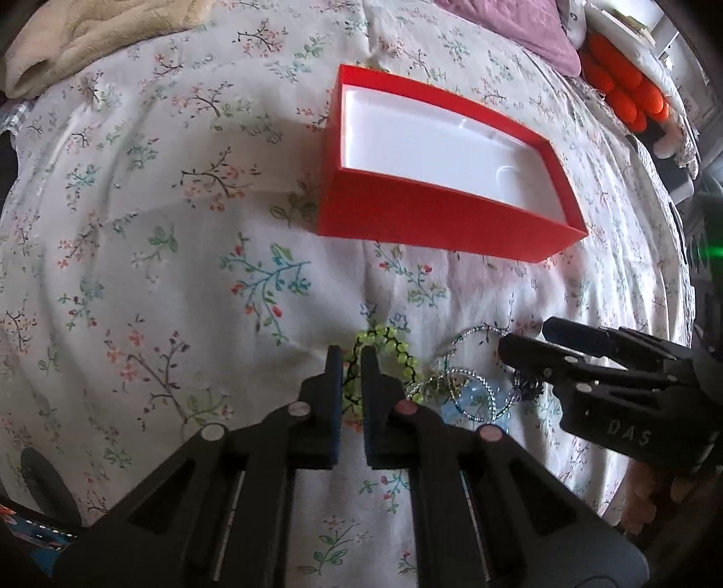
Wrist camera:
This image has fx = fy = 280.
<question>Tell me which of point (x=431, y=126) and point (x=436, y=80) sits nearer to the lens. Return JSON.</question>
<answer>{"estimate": "point (x=431, y=126)"}</answer>
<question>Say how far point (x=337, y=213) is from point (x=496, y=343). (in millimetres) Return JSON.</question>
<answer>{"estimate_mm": 127}</answer>
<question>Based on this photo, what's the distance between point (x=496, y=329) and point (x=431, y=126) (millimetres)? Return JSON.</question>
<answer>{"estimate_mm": 137}</answer>
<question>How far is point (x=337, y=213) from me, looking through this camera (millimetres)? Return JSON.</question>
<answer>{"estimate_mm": 131}</answer>
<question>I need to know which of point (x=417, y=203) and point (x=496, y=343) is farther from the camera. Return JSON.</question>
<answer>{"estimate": "point (x=496, y=343)"}</answer>
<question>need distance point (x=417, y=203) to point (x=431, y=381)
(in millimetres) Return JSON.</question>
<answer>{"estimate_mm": 95}</answer>
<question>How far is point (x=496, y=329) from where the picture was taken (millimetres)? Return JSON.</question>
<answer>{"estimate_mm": 161}</answer>
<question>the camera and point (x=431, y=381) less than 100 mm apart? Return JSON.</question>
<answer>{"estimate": false}</answer>
